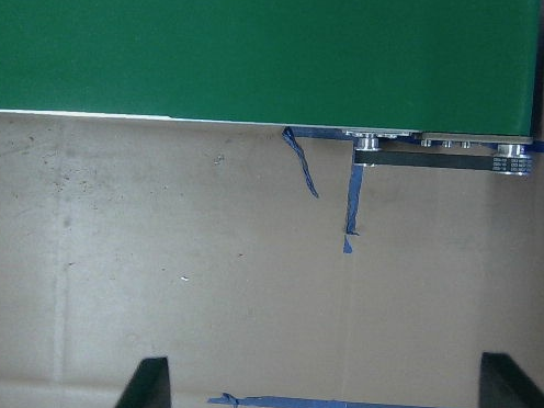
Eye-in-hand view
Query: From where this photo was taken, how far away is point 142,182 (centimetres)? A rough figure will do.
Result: 43 cm
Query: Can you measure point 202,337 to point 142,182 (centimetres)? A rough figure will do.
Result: 14 cm
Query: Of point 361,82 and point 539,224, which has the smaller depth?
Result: point 361,82
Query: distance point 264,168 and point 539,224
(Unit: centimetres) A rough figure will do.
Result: 24 cm
